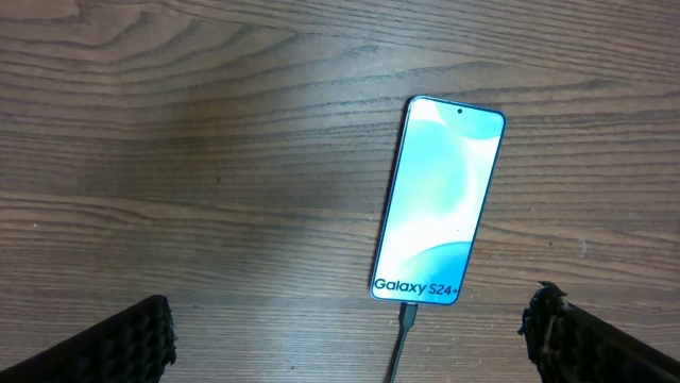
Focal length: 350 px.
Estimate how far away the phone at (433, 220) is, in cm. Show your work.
True size ≈ 15.6 cm
Edges: (417, 302), (458, 103)
Size in pixels = √((458 - 417)² + (302 - 103)²) = 203 px
Depth = focal length · true size / size in pixels = 350 · 15.6 / 203 = 26.9 cm
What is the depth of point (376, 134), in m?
0.249
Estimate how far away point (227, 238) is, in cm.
25.4
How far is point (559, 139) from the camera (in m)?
0.269
